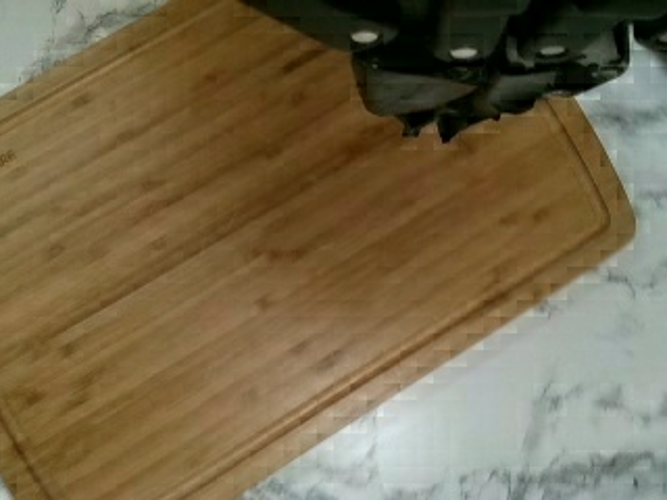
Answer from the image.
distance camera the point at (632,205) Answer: 42.6 cm
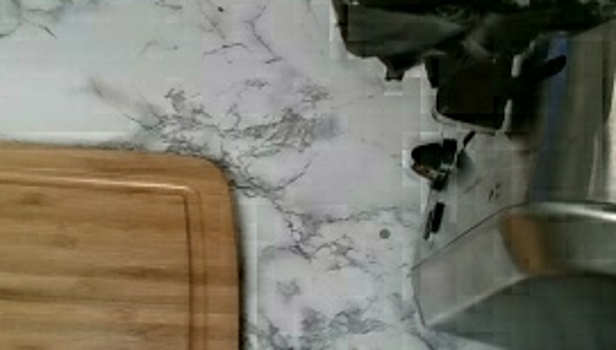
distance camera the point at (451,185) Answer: 33.6 cm
